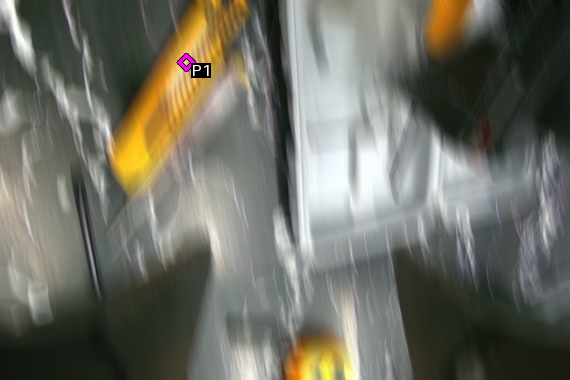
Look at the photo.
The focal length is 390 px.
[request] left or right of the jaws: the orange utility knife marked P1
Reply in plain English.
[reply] With the gripper as reference, the orange utility knife marked P1 sits to the left.
